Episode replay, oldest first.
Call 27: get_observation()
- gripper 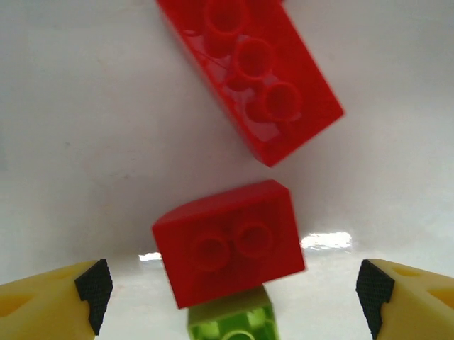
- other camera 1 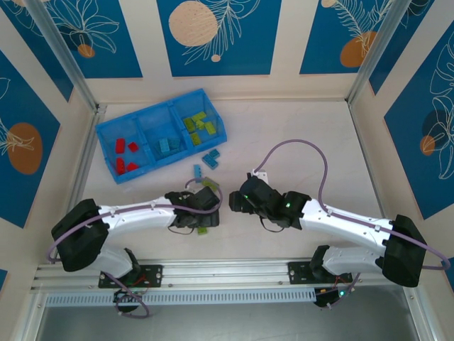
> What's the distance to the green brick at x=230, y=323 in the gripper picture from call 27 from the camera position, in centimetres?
10.3
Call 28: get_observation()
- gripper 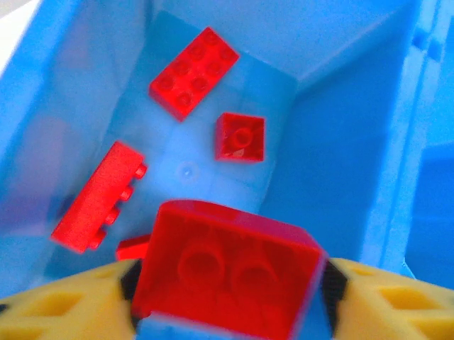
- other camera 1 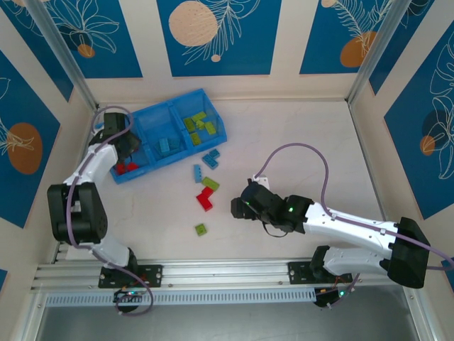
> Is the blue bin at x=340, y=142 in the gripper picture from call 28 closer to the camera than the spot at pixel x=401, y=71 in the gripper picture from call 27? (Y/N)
N
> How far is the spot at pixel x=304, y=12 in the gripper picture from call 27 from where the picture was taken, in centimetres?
10.9
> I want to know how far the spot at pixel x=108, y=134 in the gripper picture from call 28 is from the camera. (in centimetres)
18.8
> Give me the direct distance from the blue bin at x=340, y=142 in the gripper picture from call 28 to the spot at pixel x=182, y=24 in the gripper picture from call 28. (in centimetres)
14.5
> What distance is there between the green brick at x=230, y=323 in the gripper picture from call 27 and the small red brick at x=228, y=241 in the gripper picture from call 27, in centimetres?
3.3
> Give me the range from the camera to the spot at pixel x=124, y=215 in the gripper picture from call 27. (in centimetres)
11.2
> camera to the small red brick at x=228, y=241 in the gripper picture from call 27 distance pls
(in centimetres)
9.7
